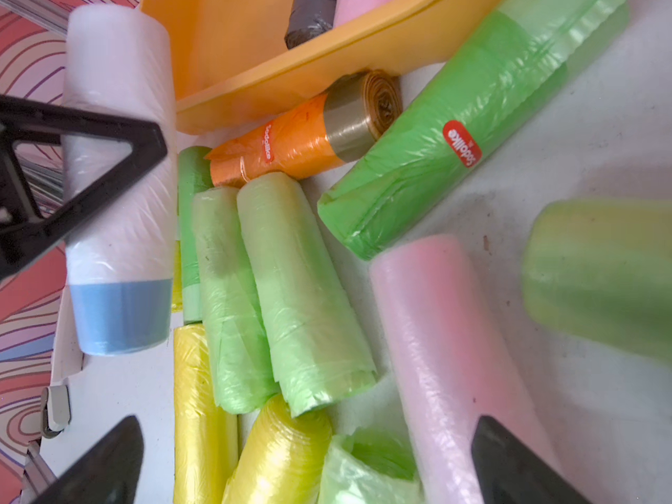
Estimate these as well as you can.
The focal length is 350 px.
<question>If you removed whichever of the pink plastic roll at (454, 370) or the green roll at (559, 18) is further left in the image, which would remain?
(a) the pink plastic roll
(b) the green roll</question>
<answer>b</answer>
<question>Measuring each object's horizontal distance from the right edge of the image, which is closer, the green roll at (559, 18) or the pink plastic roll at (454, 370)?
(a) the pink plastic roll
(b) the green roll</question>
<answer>b</answer>
